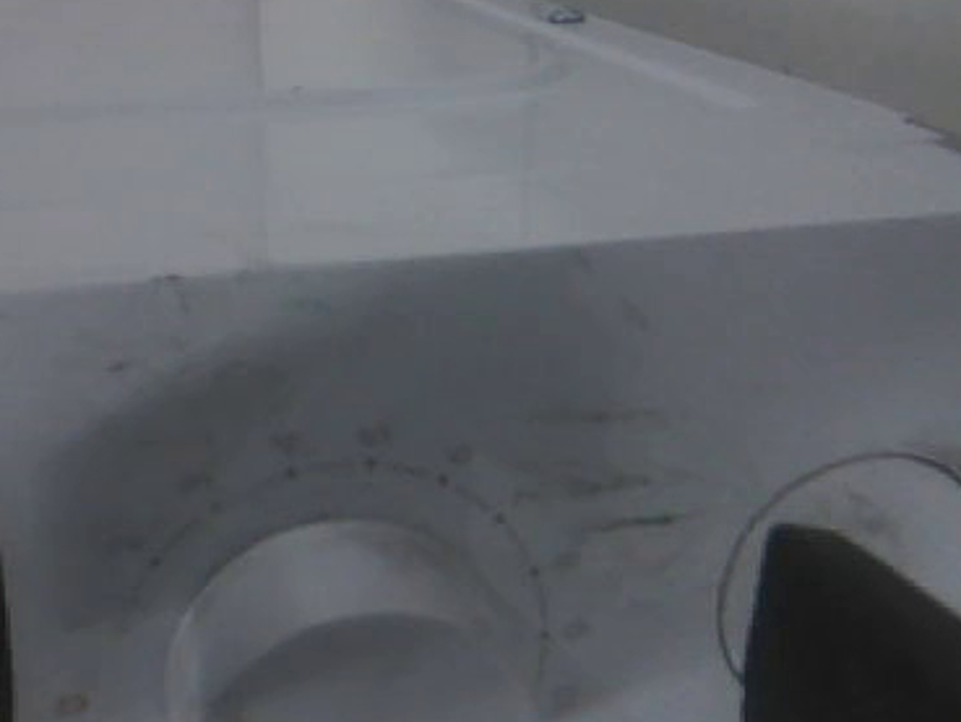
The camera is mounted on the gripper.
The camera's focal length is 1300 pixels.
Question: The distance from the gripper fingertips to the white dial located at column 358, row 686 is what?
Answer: 9 mm

